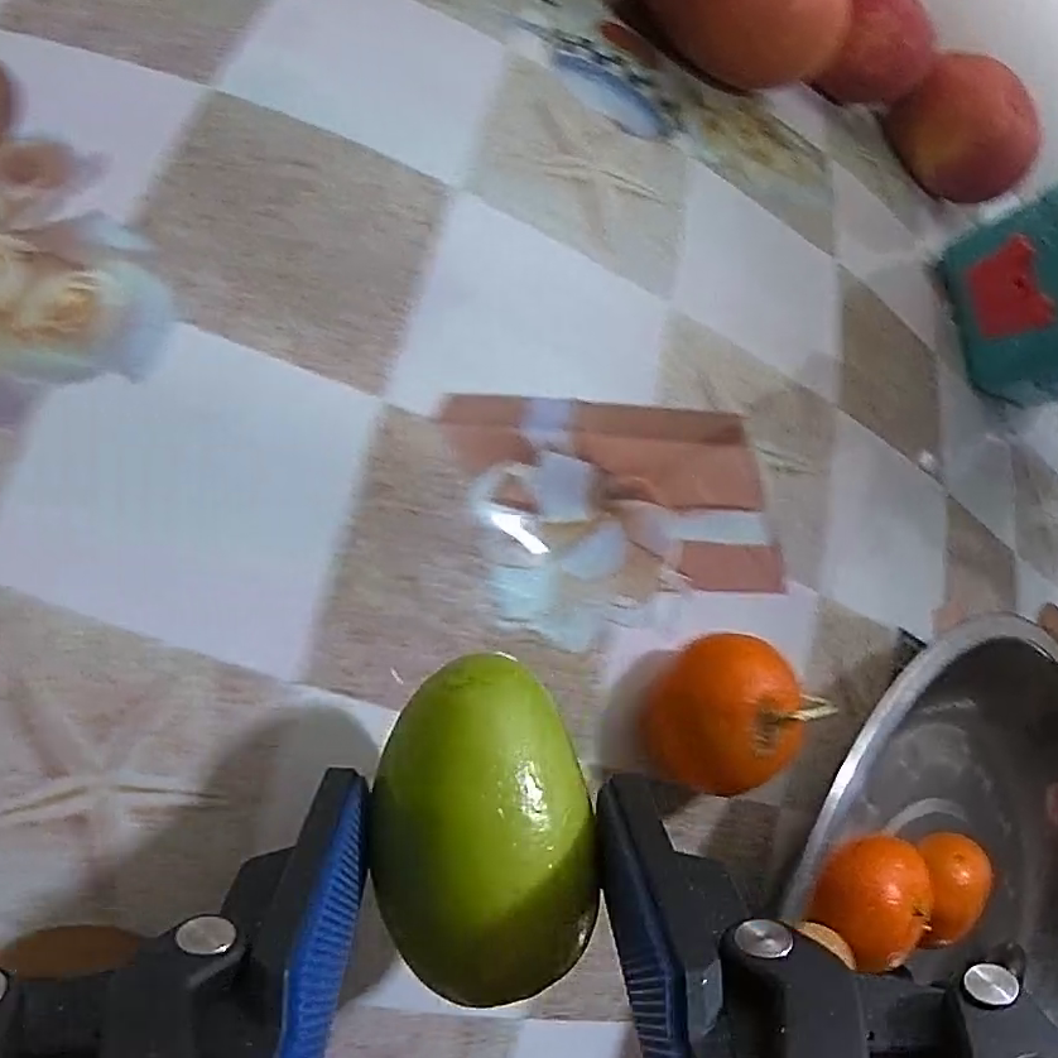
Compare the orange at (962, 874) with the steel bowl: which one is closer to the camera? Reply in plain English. I'd say the orange.
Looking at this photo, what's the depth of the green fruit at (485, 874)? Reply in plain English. Depth: 10.0 cm.
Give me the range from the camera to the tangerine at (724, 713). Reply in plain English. It's about 15.3 cm away.
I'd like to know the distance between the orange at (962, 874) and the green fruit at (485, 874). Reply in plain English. Close to 17.1 cm.
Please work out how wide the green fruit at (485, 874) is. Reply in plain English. 3.3 cm wide.
